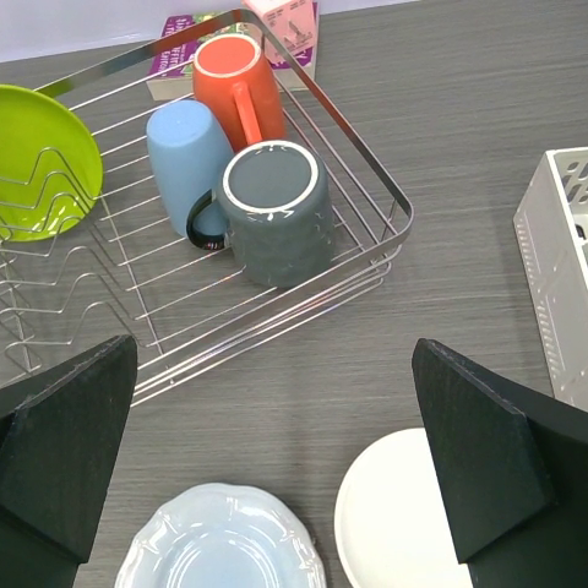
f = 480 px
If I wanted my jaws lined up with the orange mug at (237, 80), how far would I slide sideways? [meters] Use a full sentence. For the fingers to line up with the orange mug at (237, 80), the hand should shift 0.034 m to the left.
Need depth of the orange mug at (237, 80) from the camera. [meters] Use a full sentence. In camera coordinates, the orange mug at (237, 80) has a depth of 0.387 m.
